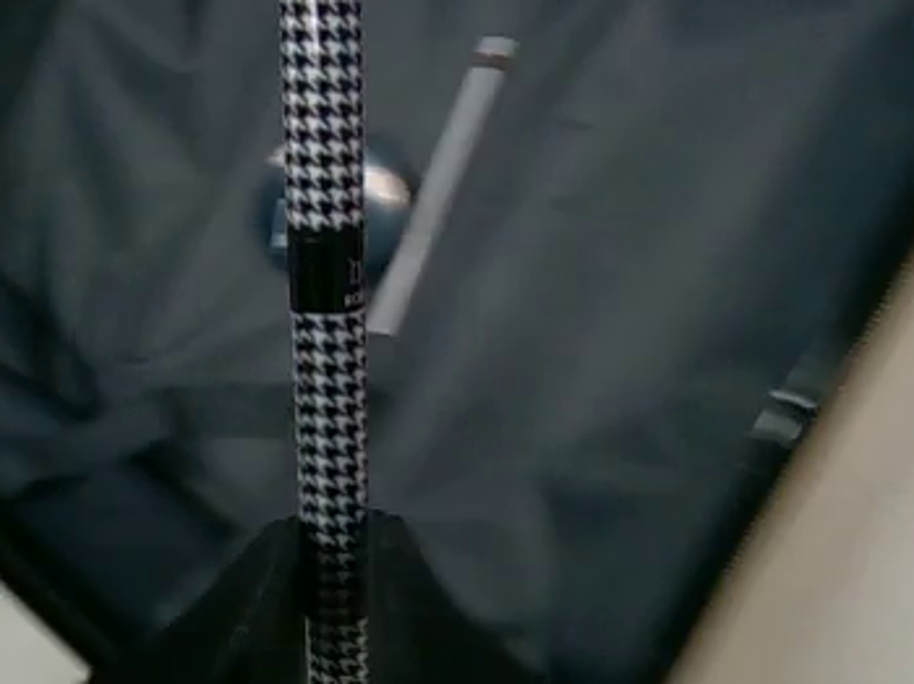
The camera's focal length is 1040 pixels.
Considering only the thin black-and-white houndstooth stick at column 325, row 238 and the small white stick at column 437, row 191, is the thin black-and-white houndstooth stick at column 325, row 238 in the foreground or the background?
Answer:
the foreground
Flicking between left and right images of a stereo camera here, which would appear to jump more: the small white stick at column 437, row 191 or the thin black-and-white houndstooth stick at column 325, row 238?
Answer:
the thin black-and-white houndstooth stick
